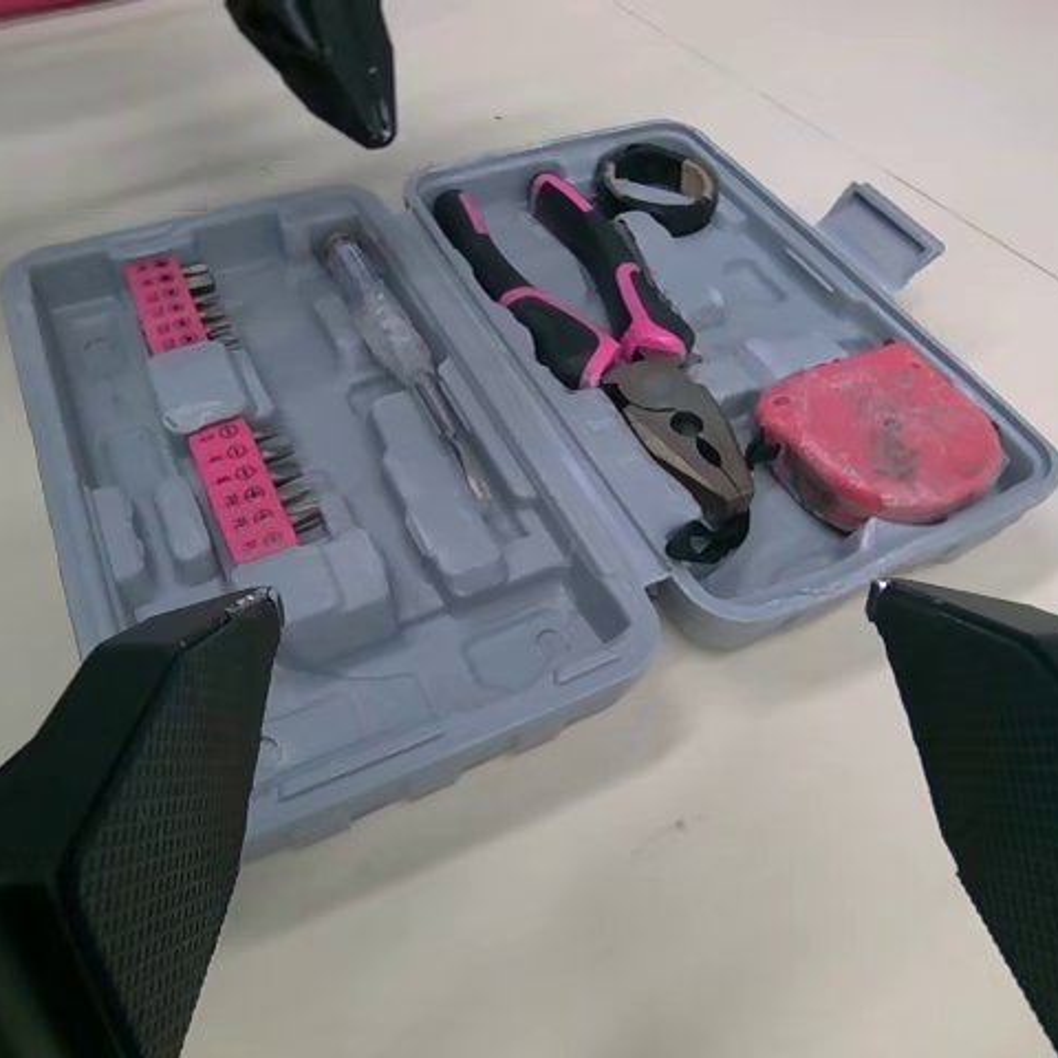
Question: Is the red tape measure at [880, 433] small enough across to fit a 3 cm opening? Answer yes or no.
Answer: no

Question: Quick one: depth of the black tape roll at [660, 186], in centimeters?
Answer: Somewhere near 32.0 cm.

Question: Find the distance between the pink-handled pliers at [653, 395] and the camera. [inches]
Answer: Somewhere near 9.6 in.

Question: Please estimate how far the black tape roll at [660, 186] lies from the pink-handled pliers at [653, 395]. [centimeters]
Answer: Estimated: 12.0 cm.

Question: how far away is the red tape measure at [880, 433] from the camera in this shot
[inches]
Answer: It's about 9.1 in away.

